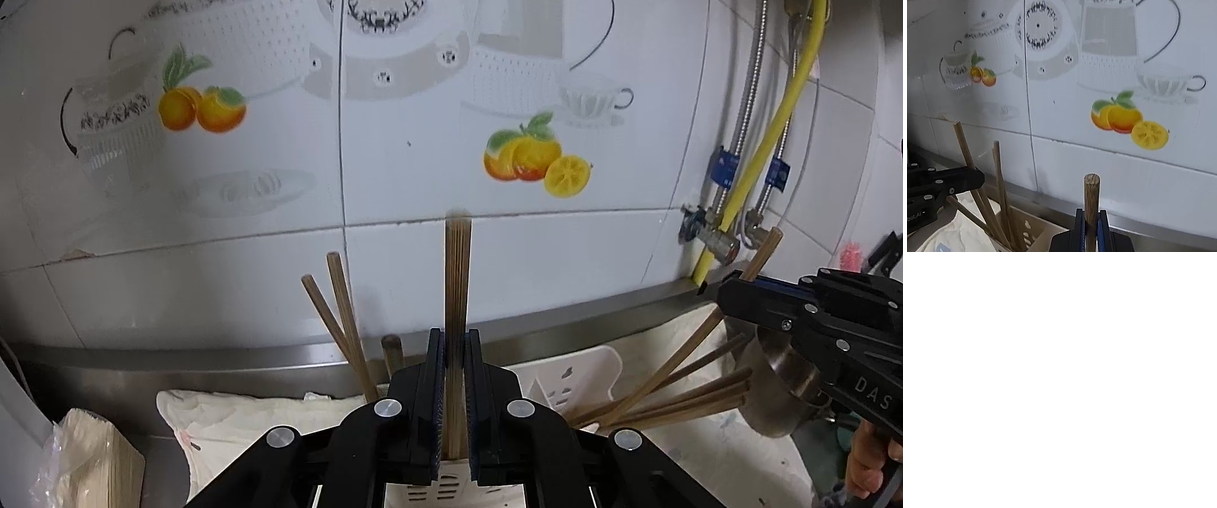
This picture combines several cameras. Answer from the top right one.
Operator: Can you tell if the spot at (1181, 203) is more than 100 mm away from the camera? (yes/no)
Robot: yes
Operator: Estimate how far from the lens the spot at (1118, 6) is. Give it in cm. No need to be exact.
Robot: 22 cm
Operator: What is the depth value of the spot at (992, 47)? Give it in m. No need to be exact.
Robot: 0.32 m
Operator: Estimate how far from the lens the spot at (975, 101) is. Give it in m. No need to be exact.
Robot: 0.38 m
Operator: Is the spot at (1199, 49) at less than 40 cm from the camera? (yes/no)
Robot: yes
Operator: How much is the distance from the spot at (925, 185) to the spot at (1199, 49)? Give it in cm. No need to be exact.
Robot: 28 cm
